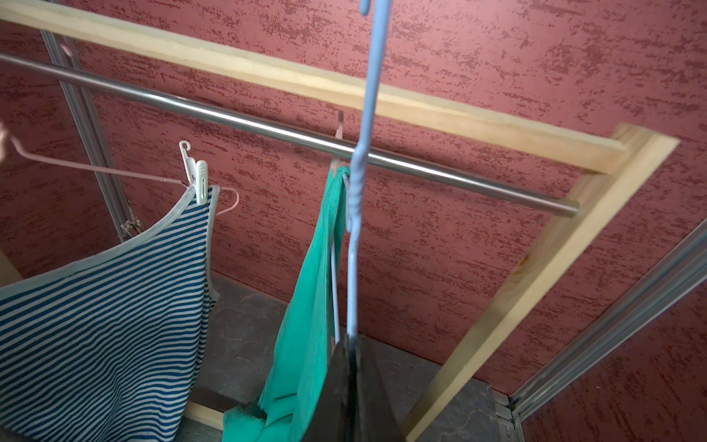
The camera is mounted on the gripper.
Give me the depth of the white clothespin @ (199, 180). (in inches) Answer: 12.6 in
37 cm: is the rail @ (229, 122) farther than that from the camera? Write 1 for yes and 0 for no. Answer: 0
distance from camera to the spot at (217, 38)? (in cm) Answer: 42.6 cm
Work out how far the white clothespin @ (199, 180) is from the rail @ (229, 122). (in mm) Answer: 194 mm
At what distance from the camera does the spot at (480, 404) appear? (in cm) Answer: 59.0 cm
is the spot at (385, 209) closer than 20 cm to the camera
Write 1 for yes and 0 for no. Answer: 0
